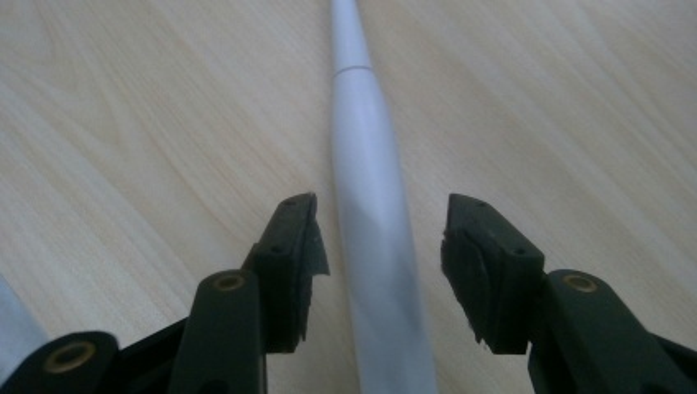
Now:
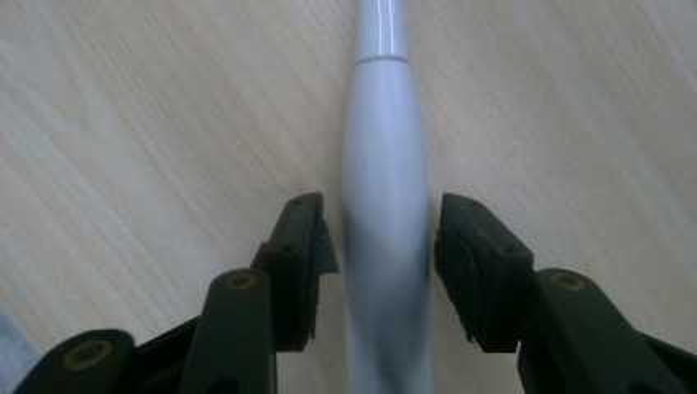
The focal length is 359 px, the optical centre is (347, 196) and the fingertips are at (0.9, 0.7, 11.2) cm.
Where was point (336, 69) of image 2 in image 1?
[319, 88]
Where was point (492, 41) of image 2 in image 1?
[433, 61]
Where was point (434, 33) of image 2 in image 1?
[389, 58]
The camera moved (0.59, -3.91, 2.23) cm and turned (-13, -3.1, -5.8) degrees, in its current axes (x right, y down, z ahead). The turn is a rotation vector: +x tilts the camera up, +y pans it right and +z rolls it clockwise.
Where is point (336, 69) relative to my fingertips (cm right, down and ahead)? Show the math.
Same point in image 1: (319, 88)
Lens distortion: small
Corrected for the turn = (319, 88) rotated by (13, 3.1, 5.8) degrees = (353, -10)
Shift in y = -10 - 69 = -79 px
Pixels from centre = -10 - 196 = -206 px
Depth = (focal length * move down - pixels from centre * move ahead) / shift = (359 * (-3.91) - (-206) * 2.23) / (-79) = (-1403.69 - (-459.38)) / (-79) = -944.31 / (-79) = 12.0 cm
Right of the camera = (x - centre x) * depth / focal length = (336 - 347) * 12.0 / 359 = -0.4 cm
Down from the camera = (y - centre y) * depth / focal length = (69 - 196) * 12.0 / 359 = -4.2 cm
Offset = (right, down, depth) - fingertips = (-0.4, -4.2, 12.0) - (0.9, 0.7, 11.2) = (-1.3, -4.9, 0.8) cm
Would the fingertips close on that exact spot? no
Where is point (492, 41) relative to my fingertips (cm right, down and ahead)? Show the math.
Same point in image 1: (433, 61)
Lens distortion: small
Corrected for the turn = (433, 61) rotated by (13, 3.1, 5.8) degrees = (485, -33)
Shift in y = -33 - 41 = -74 px
Pixels from centre = -33 - 196 = -229 px
Depth = (focal length * move down - pixels from centre * move ahead) / shift = (359 * (-3.91) - (-229) * 2.23) / (-74) = (-1403.69 - (-510.67)) / (-74) = -893.02 / (-74) = 12.1 cm
Right of the camera = (x - centre x) * depth / focal length = (492 - 347) * 12.1 / 359 = 4.9 cm
Down from the camera = (y - centre y) * depth / focal length = (41 - 196) * 12.1 / 359 = -5.2 cm
Offset = (right, down, depth) - fingertips = (4.9, -5.2, 12.1) - (0.9, 0.7, 11.2) = (4.0, -5.9, 0.9) cm
Would the fingertips close on that exact spot? no
